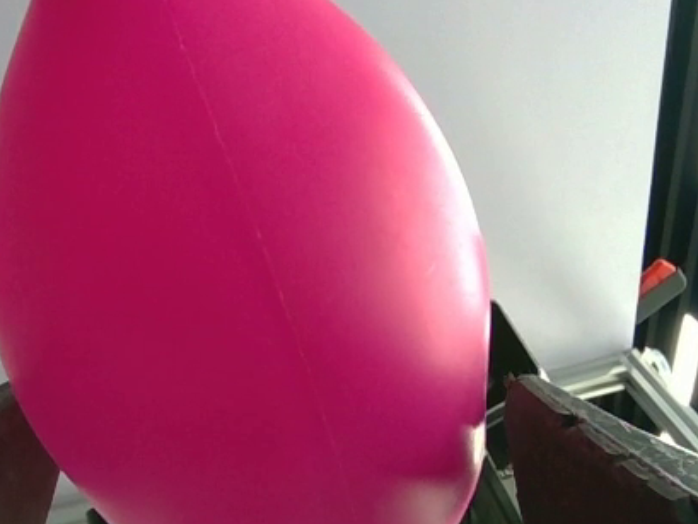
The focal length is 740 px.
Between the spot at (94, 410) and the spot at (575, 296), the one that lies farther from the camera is the spot at (575, 296).
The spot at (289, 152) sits 8.5 cm from the camera.
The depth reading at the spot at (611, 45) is 69.7 cm.
